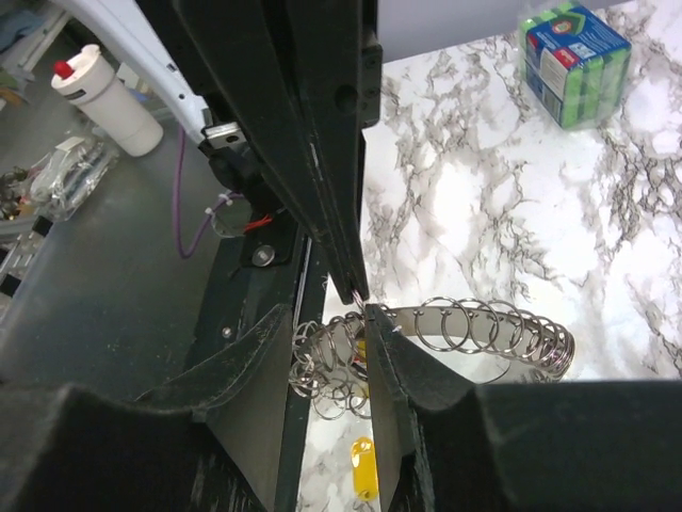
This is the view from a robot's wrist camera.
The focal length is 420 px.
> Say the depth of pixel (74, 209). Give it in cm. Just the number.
71
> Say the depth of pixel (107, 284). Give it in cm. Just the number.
60
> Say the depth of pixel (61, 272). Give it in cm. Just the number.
65
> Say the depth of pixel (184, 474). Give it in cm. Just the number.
6
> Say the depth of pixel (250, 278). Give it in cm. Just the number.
51
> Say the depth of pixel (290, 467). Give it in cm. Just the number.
38
